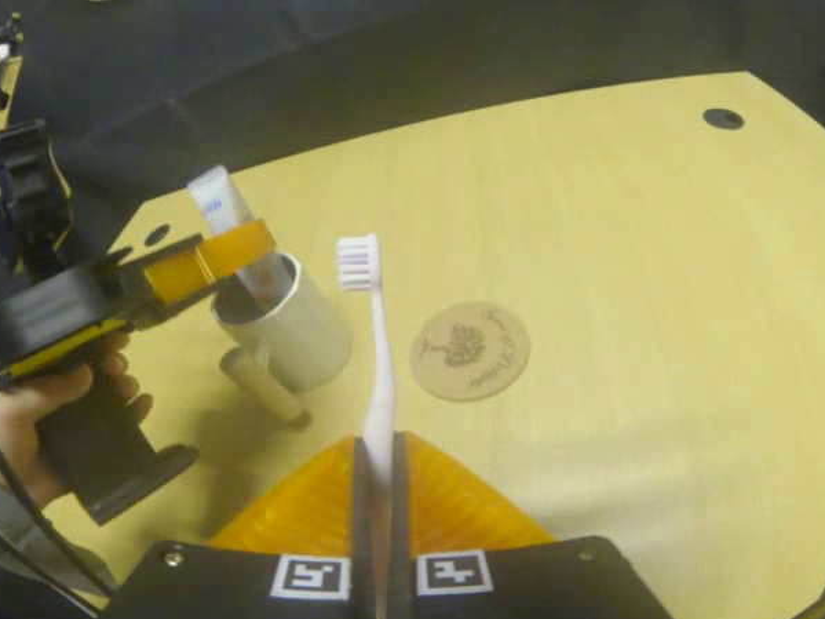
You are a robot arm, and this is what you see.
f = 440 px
- What's the grasp width for the round brown coaster?
- Approximately 8 cm
- From the camera's point of view, which is nearer: the round brown coaster or the short pale cylinder?
- The short pale cylinder
- Depth reading at the white cup?
- Approximately 27 cm
- How far away from the viewer does the wooden table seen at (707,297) sit?
- Approximately 24 cm
